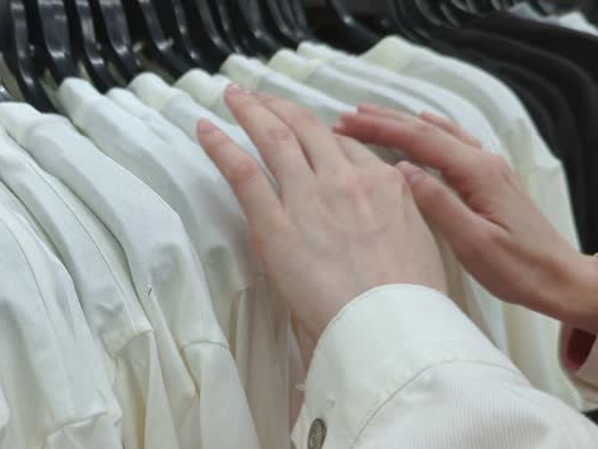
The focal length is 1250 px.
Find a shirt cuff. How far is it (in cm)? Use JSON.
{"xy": [377, 367], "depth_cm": 61.6}
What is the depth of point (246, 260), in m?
0.698
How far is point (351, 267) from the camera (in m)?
0.659
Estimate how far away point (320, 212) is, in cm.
68.1
